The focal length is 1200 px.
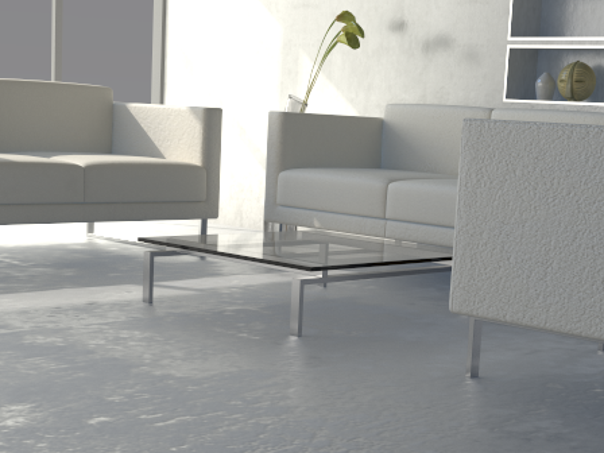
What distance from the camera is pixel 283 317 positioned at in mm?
3465

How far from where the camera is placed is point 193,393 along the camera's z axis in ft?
8.12

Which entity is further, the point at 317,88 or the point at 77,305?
the point at 317,88

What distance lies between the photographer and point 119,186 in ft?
14.7

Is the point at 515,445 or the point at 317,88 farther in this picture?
the point at 317,88

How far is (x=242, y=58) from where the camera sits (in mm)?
6131

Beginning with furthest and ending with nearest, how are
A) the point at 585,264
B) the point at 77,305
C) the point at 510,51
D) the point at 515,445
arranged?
the point at 510,51 > the point at 77,305 > the point at 585,264 > the point at 515,445

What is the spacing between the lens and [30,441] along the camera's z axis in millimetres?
2066

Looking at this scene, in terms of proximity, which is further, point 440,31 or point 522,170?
point 440,31

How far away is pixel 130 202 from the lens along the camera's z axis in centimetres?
455

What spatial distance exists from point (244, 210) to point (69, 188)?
1899 millimetres

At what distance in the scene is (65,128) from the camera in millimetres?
5014

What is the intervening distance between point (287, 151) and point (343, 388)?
7.60 ft

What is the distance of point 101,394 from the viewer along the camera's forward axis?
243cm

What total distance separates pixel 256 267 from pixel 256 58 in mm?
1777

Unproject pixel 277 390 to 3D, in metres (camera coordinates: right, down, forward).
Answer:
(-0.05, 0.35, 2.53)

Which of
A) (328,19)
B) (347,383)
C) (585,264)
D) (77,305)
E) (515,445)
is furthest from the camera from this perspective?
(328,19)

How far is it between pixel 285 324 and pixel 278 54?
2.82 m

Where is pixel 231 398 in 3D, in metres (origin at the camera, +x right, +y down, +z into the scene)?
(-0.14, 0.35, 2.44)

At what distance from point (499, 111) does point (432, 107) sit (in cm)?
34

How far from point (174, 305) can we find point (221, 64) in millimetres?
2853

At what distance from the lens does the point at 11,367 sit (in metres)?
2.64

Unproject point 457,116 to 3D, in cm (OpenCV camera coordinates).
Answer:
(63, -45, 488)
